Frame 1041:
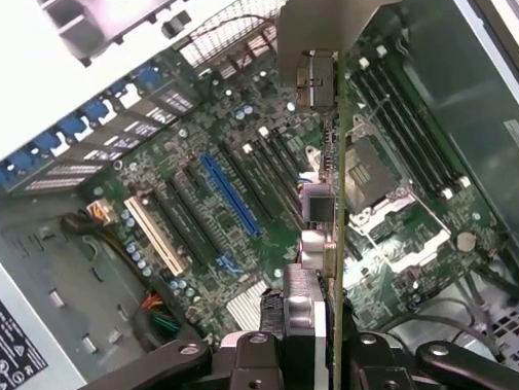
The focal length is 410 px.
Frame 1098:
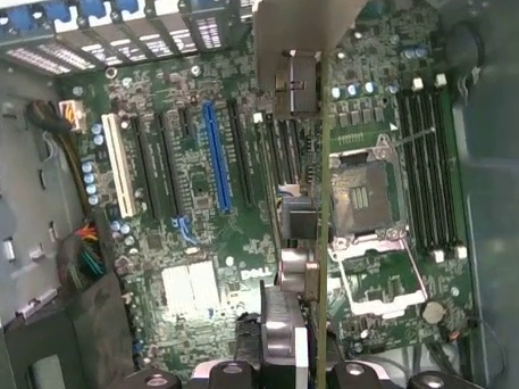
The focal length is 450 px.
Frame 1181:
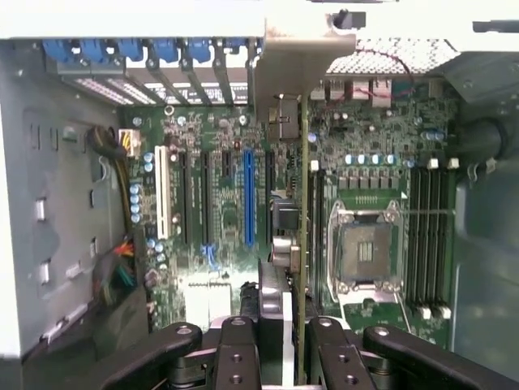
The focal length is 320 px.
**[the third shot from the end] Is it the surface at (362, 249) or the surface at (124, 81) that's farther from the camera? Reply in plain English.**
Comparing the surface at (362, 249) with the surface at (124, 81), the object at greater depth is the surface at (362, 249).

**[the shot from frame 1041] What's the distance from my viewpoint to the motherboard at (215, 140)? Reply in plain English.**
The camera's distance to the motherboard at (215, 140) comes out to 39.6cm.

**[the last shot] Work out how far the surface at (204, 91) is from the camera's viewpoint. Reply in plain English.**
The scene depth at the surface at (204, 91) is 25.3cm.

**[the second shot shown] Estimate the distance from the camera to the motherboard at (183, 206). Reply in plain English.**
Looking through the camera, the motherboard at (183, 206) is about 38.4cm away.

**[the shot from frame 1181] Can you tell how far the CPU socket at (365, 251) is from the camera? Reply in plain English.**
The depth of the CPU socket at (365, 251) is 31.8cm.

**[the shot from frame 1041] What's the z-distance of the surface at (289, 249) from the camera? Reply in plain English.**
The z-distance from the camera to the surface at (289, 249) is 39.8cm.

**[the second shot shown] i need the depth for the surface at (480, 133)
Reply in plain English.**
Measured from the camera, the surface at (480, 133) is 35.0cm away.

